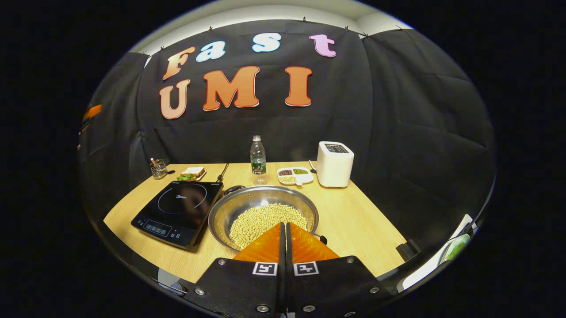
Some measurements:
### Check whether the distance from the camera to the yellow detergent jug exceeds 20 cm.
No yellow detergent jug in view, so I can't say.

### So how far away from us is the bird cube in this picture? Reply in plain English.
The camera can't see the bird cube from here.

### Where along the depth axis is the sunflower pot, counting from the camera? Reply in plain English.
I can't find the sunflower pot in this picture.

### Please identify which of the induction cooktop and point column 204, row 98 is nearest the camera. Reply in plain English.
The induction cooktop is nearer the lens.

